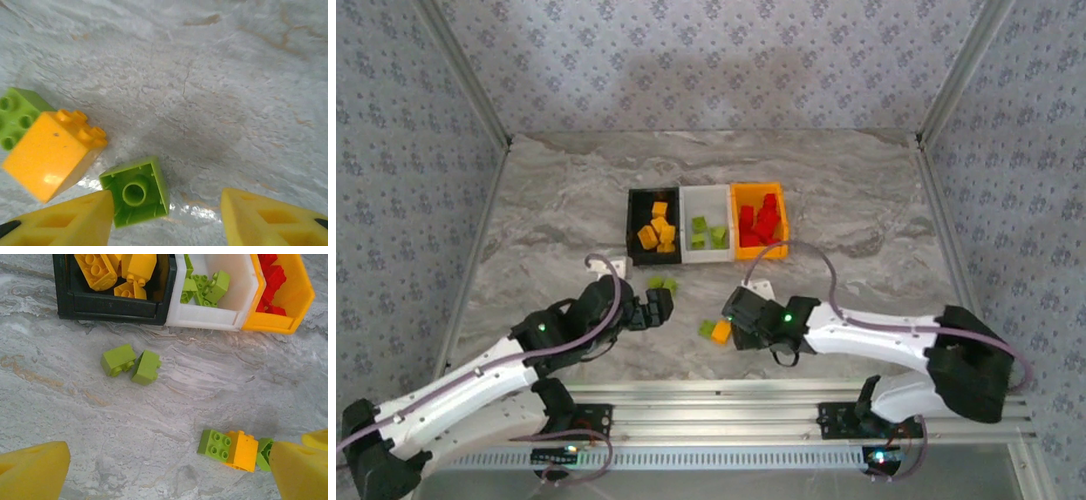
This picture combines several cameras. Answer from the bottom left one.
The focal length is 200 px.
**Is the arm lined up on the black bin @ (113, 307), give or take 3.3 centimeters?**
no

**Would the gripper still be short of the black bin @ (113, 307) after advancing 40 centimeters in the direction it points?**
no

